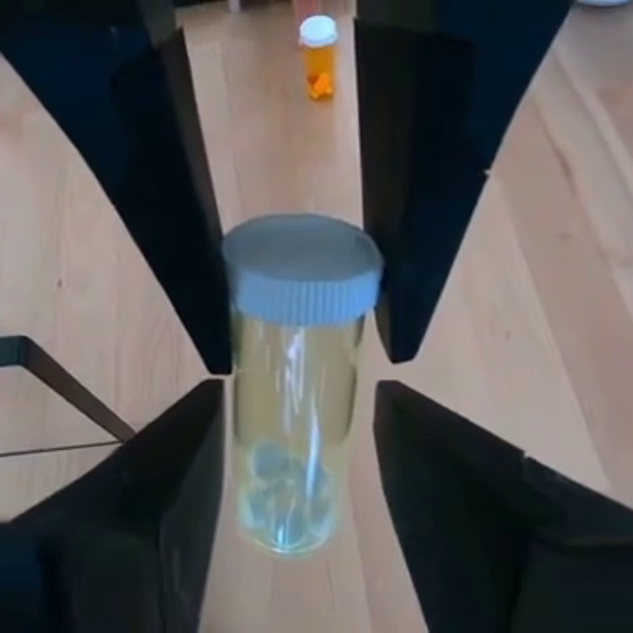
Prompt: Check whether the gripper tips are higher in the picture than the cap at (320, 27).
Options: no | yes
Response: no

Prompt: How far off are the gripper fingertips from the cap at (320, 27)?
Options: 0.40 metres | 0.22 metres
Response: 0.40 metres

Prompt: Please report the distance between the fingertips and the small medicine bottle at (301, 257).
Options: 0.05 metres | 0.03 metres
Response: 0.03 metres

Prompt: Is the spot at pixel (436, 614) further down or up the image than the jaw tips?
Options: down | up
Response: down

